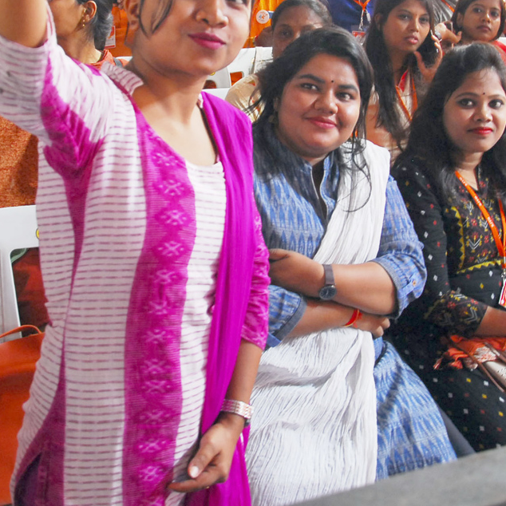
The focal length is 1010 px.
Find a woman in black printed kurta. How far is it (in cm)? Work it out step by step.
Pixel: (476, 239)
Edge pixels: (468, 47), (488, 447)
Size in pixels = √((488 − 468)² + (447 − 47)²) = 400 px
Physical size ≈ 66.2 cm
Depth = focal length × physical size ÷ size in pixels = 1010 × 66.2 ÷ 400 = 167.2 cm
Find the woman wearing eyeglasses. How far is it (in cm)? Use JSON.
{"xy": [14, 148], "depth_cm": 185.4}
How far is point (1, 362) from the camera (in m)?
1.430
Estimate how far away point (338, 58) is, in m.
1.530
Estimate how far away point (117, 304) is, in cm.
106.9
